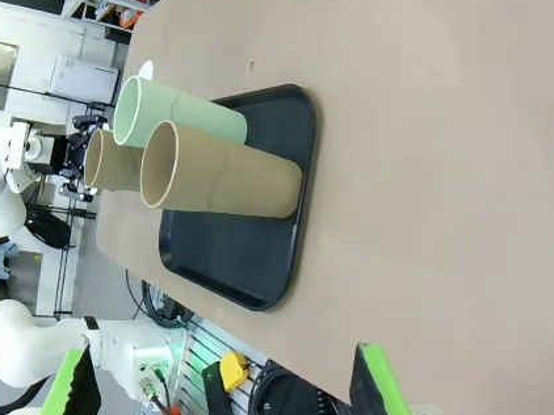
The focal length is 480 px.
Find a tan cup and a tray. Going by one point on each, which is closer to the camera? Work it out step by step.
Tan cup: at (193, 170), depth ≈ 42.5 cm
Tray: at (240, 258), depth ≈ 59.4 cm
Depths: 42.5 < 59.4
Answer: tan cup
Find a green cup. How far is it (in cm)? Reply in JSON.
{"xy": [147, 104], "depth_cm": 52.7}
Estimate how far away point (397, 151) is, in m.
0.405
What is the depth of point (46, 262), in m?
4.194
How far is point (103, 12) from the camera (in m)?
3.235
